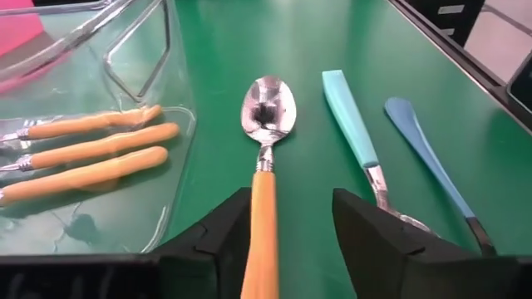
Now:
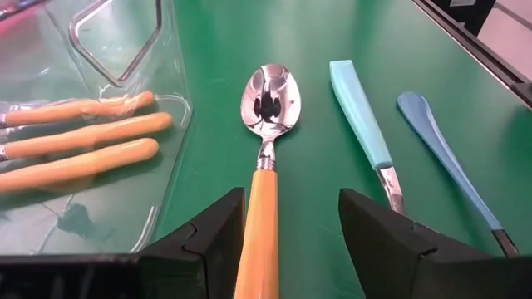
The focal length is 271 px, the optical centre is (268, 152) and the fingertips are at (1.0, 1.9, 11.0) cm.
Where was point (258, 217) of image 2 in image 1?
[259, 217]
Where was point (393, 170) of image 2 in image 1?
[379, 168]
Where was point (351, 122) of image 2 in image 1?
[341, 127]
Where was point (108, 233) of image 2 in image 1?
[124, 233]
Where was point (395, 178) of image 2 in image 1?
[381, 176]
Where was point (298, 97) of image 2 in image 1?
[293, 105]
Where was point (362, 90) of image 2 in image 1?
[352, 97]
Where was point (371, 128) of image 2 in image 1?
[360, 131]
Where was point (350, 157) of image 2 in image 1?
[341, 158]
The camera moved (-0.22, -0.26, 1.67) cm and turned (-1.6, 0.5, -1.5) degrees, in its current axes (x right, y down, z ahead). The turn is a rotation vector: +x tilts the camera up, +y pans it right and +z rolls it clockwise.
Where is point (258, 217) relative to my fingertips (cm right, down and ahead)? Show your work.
Match in image 1: (259, 217)
Lens distortion: small
With the camera's turn undone = (259, 217) rotated by (1.6, -0.5, 1.5) degrees = (255, 209)
Disparity in y = 209 - 217 = -8 px, too small to triangulate
Estimated depth ≈ 12.0 cm
Right of the camera = (x - centre x) × depth / focal length = (258 - 268) × 12.0 / 271 = -0.4 cm
Down from the camera = (y - centre y) × depth / focal length = (217 - 152) × 12.0 / 271 = 2.9 cm
Offset = (right, down, depth) - fingertips = (-0.4, 2.9, 12.0) - (1.0, 1.9, 11.0) = (-1.4, 1.0, 1.0) cm
Between the fingers? maybe
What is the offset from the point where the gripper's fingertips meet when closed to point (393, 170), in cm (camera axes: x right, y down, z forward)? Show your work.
Match in image 1: (379, 168)
Lens distortion: small
With the camera's turn undone = (379, 168) rotated by (1.6, -0.5, 1.5) degrees = (376, 163)
Disparity in x = 376 - 393 = -17 px
Pixels from centre = 376 - 268 = 108 px
Depth = (focal length × move right - pixels from centre × move ahead) / disparity = (271 × (-0.22) - 108 × 1.67) / (-17) = (-59.62 - 180.36) / (-17) = -239.98 / (-17) = 14.1 cm
Right of the camera = (x - centre x) × depth / focal length = (393 - 268) × 14.1 / 271 = 6.5 cm
Down from the camera = (y - centre y) × depth / focal length = (170 - 152) × 14.1 / 271 = 0.9 cm
Offset = (right, down, depth) - fingertips = (6.5, 0.9, 14.1) - (1.0, 1.9, 11.0) = (5.5, -1.0, 3.1) cm
Between the fingers? no
